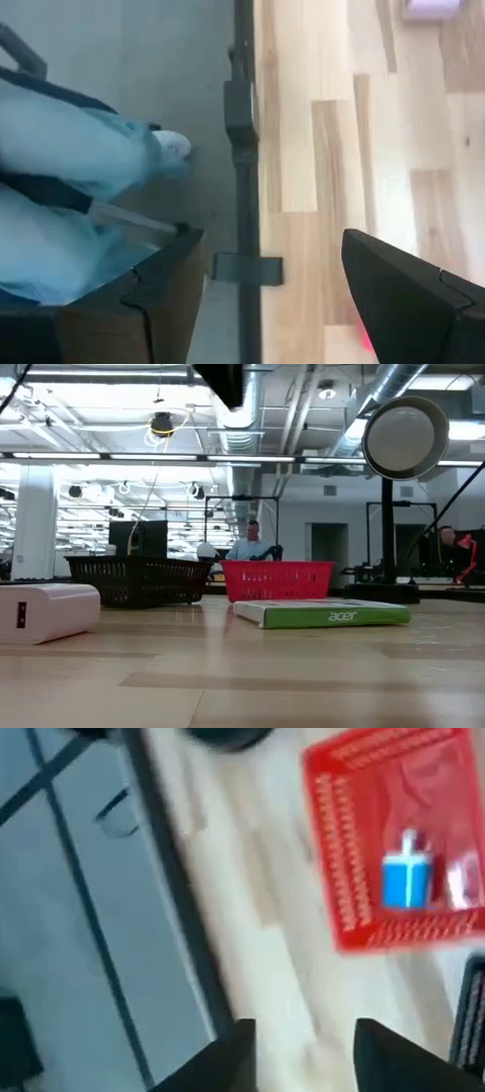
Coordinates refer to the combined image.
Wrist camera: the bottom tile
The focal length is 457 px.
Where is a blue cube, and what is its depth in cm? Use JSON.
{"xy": [407, 880], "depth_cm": 32.4}
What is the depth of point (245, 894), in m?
0.453
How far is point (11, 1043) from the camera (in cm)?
249.0
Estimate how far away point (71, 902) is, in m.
2.093
